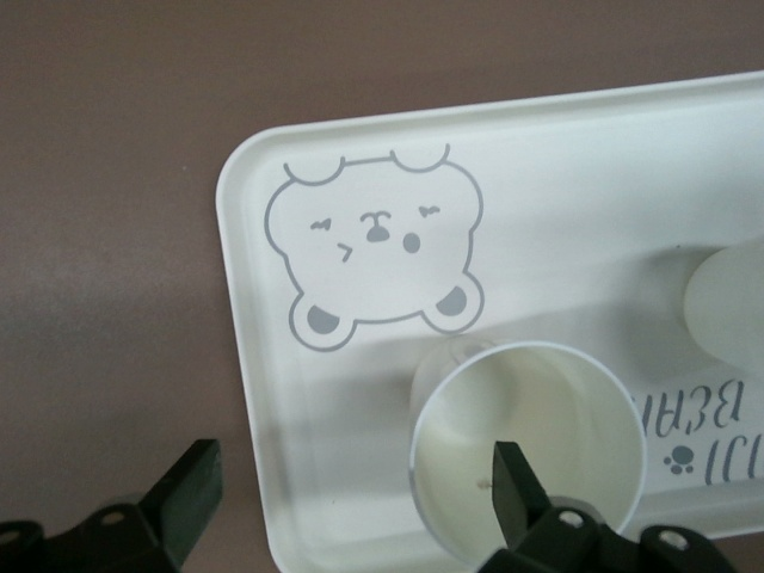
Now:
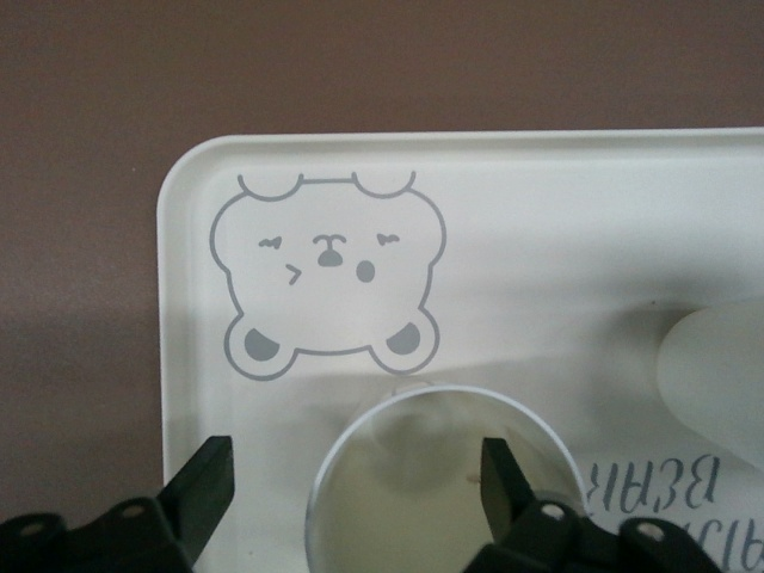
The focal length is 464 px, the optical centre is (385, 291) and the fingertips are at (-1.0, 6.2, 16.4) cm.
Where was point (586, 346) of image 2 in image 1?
[618, 292]
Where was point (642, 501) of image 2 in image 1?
[675, 426]
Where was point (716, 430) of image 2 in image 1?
[742, 357]
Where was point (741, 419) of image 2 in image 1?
out of view
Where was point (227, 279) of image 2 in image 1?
[285, 263]
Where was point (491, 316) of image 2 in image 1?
[529, 273]
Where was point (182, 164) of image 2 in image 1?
[234, 159]
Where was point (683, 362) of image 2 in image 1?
[708, 299]
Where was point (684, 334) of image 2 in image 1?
[708, 274]
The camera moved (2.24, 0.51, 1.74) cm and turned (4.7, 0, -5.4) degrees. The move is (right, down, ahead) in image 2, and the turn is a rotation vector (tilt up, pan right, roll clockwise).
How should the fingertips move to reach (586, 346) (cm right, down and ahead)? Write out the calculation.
Same point in image 1: (618, 292)
Lens distortion: small
Without the rotation = (618, 292) rotated by (-4.7, 0, 5.4) degrees = (616, 352)
Shift in x = 616 − 586 = 30 px
Pixels from centre = 616 − 385 = 231 px
Depth = (focal length × move right − pixels from centre × move ahead) / shift = (464 × 2.24 − 231 × 1.74) / 30 = (1039.36 − 401.94) / 30 = 637.42 / 30 = 21.2 cm
Right of the camera = (x − centre x) × depth / focal length = (586 − 385) × 21.2 / 464 = 9.2 cm
Down from the camera = (y − centre y) × depth / focal length = (346 − 291) × 21.2 / 464 = 2.5 cm
From the fingertips = (right, down, depth) − fingertips = (9.2, 2.5, 21.2) − (-1.0, 6.2, 16.4) = (10.2, -3.7, 4.8) cm
Between the fingers? no
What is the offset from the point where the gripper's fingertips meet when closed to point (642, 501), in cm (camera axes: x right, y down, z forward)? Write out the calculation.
Same point in image 1: (675, 426)
Lens distortion: small
Without the rotation = (675, 426) rotated by (-4.7, 0, 5.4) degrees = (668, 496)
Shift in x = 668 − 642 = 26 px
Pixels from centre = 668 − 385 = 283 px
Depth = (focal length × move right − pixels from centre × move ahead) / shift = (464 × 2.24 − 283 × 1.74) / 26 = (1039.36 − 492.42) / 26 = 546.94 / 26 = 21.0 cm
Right of the camera ≈ 11.7 cm
Down from the camera ≈ 9.7 cm
From the fingertips = (right, down, depth) − fingertips = (11.7, 9.7, 21.0) − (-1.0, 6.2, 16.4) = (12.7, 3.5, 4.6) cm
Between the fingers? no
